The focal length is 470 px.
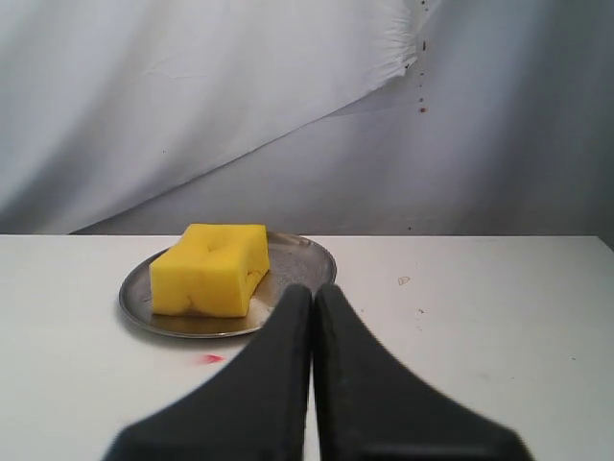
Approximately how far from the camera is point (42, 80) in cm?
90.7

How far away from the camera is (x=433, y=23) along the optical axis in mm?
819

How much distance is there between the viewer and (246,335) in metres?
0.50

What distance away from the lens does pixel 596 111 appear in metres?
0.85

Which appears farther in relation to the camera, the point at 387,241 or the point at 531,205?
the point at 531,205

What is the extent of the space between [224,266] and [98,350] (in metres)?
0.15

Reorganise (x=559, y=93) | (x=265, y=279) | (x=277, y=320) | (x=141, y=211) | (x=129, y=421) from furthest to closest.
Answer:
(x=141, y=211) > (x=559, y=93) > (x=265, y=279) > (x=129, y=421) > (x=277, y=320)

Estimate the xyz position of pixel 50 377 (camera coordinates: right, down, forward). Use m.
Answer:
(-0.243, 0.159, 0.454)

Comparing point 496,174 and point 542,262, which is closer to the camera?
point 542,262

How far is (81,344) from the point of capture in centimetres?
50.3

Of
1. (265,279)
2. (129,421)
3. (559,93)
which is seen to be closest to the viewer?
(129,421)

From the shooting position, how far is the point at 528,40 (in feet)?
2.69

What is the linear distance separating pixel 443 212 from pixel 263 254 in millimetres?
494

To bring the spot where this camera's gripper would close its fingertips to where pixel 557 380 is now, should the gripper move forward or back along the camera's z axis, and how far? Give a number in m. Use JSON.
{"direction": "forward", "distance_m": 0.309}

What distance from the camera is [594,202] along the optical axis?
92.3 cm

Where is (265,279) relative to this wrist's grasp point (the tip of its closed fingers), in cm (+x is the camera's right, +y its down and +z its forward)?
(-5.4, 5.7, 49.4)

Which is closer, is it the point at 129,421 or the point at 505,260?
the point at 129,421

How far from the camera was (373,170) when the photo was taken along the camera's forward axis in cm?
95.3

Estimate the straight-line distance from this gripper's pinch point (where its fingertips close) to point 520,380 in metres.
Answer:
0.38

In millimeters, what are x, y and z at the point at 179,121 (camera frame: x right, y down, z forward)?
(-247, -174, 928)

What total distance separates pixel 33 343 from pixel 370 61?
0.67m

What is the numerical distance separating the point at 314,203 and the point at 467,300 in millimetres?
490

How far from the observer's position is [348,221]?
100.8 centimetres

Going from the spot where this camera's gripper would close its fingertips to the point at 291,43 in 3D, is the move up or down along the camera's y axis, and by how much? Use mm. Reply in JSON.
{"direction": "up", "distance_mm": 331}

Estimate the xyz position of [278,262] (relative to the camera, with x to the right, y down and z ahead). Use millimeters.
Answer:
(-38, 72, 656)

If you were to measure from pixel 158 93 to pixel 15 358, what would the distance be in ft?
1.85

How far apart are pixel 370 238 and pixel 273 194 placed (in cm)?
33.2
